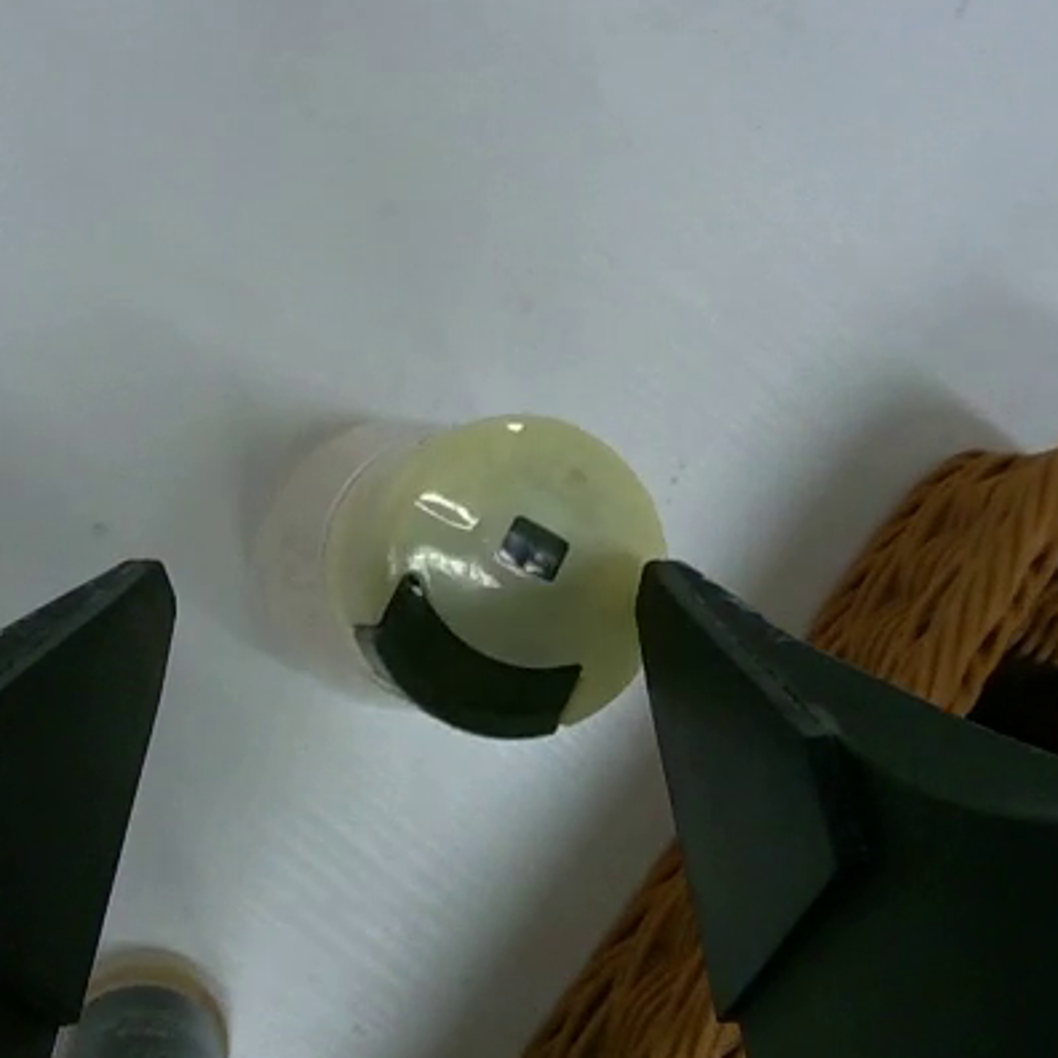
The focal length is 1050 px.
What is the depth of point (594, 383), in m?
0.27
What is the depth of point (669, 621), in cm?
12.8
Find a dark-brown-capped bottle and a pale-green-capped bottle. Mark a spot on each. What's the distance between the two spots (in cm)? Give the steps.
Dark-brown-capped bottle: at (145, 1032), depth: about 20.6 cm
Pale-green-capped bottle: at (503, 573), depth: about 15.0 cm
Offset across the image: about 11.9 cm
Depth offset = 20.6 - 15.0 = 5.6 cm
Total distance = sqrt(offset across the image^2 + depth offset^2) = sqrt(11.9^2 + 5.6^2) = 13.2 cm
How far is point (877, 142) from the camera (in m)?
0.29
